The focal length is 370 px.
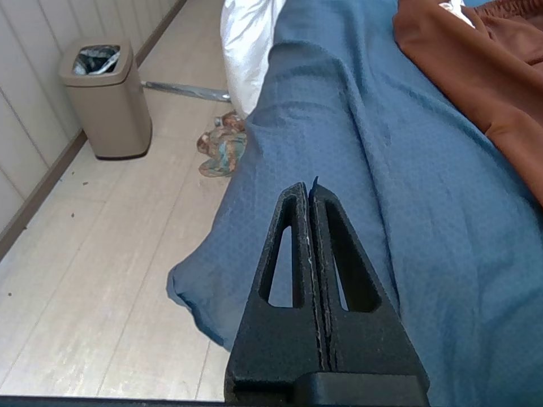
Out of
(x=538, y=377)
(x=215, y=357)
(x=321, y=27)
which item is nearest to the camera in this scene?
(x=538, y=377)

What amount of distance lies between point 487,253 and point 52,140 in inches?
51.61

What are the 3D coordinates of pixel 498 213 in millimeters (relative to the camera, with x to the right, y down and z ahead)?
(207, 9, 331)

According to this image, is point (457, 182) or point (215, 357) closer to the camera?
point (457, 182)

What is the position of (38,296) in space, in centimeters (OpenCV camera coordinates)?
(-64.3, 25.7, 100.9)

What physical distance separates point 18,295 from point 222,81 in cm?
108.2

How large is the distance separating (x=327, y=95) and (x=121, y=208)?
0.974 meters

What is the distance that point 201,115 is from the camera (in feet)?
4.892

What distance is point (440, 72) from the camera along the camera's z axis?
0.422 metres

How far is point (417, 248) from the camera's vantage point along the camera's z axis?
0.316 meters

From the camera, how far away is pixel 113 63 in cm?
110.4

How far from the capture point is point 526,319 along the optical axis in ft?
1.011

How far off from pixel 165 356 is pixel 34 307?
40.2cm

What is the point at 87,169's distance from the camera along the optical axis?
1.309 meters

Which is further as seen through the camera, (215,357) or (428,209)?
(215,357)

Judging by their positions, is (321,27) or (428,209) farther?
(321,27)

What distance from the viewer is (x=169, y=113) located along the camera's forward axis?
4.914 feet

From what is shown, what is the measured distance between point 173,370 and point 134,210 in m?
0.538

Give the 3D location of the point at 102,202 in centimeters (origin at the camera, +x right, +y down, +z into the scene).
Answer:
(-55.9, -0.3, 121.7)

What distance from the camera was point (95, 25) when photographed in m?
1.298

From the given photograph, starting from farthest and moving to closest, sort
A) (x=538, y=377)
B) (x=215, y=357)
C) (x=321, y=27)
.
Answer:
(x=215, y=357) → (x=321, y=27) → (x=538, y=377)

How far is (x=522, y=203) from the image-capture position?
13.20 inches

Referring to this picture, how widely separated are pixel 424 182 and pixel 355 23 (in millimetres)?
268
